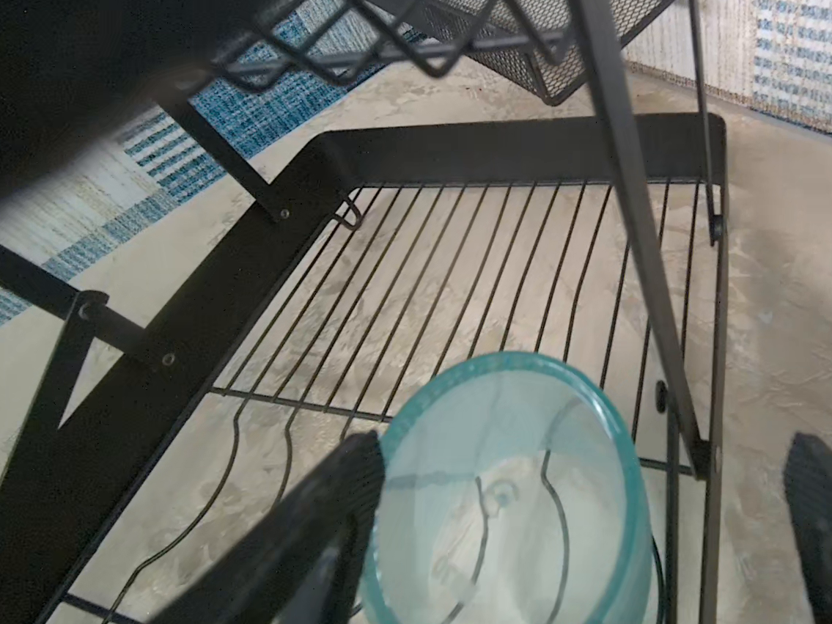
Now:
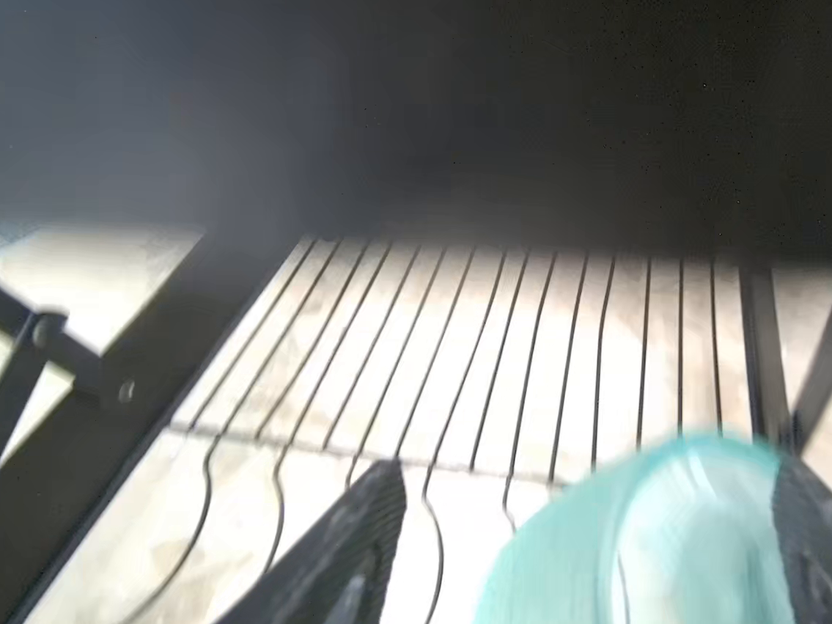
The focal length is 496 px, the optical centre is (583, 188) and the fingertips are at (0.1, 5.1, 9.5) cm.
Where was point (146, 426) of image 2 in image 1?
[191, 390]
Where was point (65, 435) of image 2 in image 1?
[126, 394]
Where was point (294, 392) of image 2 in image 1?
[309, 357]
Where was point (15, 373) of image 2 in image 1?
[67, 343]
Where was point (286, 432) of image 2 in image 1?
[300, 392]
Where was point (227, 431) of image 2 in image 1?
[254, 392]
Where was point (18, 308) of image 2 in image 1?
[68, 290]
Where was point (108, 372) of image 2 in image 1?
[153, 341]
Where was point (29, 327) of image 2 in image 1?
[76, 305]
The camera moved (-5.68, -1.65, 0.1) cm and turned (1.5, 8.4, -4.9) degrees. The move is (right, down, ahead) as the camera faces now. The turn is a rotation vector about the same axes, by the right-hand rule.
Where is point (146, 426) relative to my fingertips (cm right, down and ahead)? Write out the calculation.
Match in image 1: (191, 390)
Lens distortion: small
Without the rotation = (191, 390) rotated by (-1.5, -8.4, 4.9) degrees = (30, 393)
Shift in x = 30 - 146 = -116 px
Pixels from centre = 30 - 583 = -553 px
Depth = (focal length * move right - pixels from centre * move ahead) / shift = (496 * (-5.68) - (-553) * 0.1) / (-116) = (-2817.28 - (-55.3)) / (-116) = -2761.98 / (-116) = 23.8 cm
Right of the camera: about -21.1 cm
Down from the camera: about 10.7 cm
From the fingertips = (right, down, depth) - fingertips = (-21.1, 10.7, 23.8) - (0.1, 5.1, 9.5) = (-21.2, 5.6, 14.3) cm
Would the fingertips close on that exact spot? no
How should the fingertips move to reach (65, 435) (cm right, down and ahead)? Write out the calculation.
Match in image 1: (126, 394)
Lens distortion: small
Without the rotation = (126, 394) rotated by (-1.5, -8.4, 4.9) degrees = (-59, 396)
Shift in x = -59 - 65 = -124 px
Pixels from centre = -59 - 583 = -642 px
Depth = (focal length * move right - pixels from centre * move ahead) / shift = (496 * (-5.68) - (-642) * 0.1) / (-124) = (-2817.28 - (-64.2)) / (-124) = -2753.08 / (-124) = 22.2 cm
Right of the camera: about -23.3 cm
Down from the camera: about 10.4 cm
From the fingertips = (right, down, depth) - fingertips = (-23.3, 10.4, 22.2) - (0.1, 5.1, 9.5) = (-23.4, 5.3, 12.7) cm
Would the fingertips close on that exact spot? no
